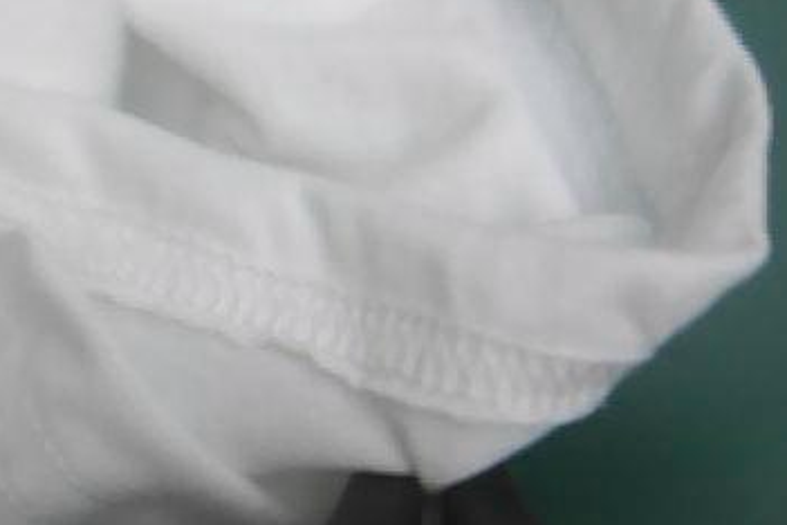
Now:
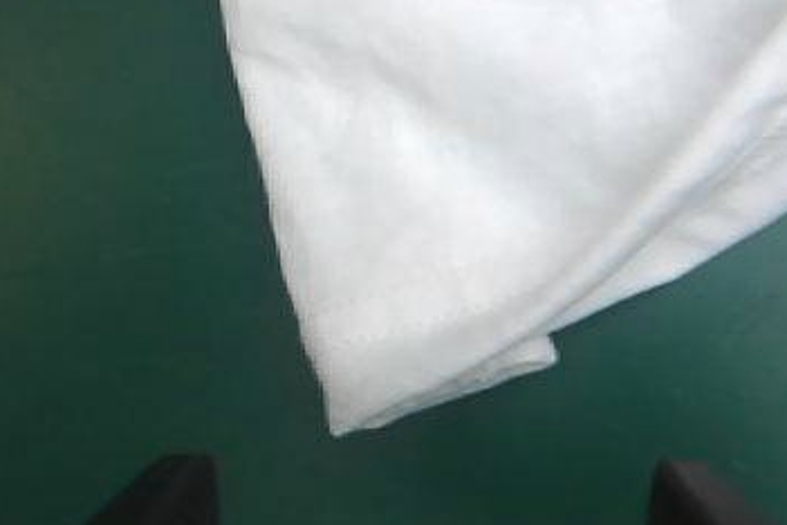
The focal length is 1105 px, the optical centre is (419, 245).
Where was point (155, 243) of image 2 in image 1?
out of view
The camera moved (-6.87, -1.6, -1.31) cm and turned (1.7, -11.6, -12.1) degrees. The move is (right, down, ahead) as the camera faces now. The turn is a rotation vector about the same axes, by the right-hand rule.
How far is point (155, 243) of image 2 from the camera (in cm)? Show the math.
Match in image 1: out of view, so can't triangulate
Depth ≈ 21.1 cm
